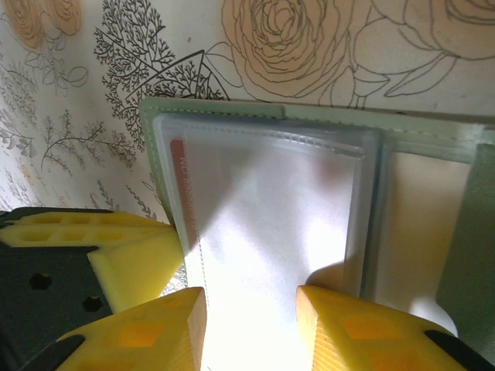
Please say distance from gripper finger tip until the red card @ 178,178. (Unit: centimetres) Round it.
5 cm.

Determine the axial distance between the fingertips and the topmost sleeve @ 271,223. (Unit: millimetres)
9 mm.

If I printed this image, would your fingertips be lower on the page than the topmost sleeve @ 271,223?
Yep.

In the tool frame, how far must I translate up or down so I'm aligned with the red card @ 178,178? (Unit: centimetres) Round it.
Up: 3 cm.

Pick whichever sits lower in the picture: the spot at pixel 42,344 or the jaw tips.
The spot at pixel 42,344.

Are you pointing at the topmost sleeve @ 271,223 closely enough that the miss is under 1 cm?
Nope.

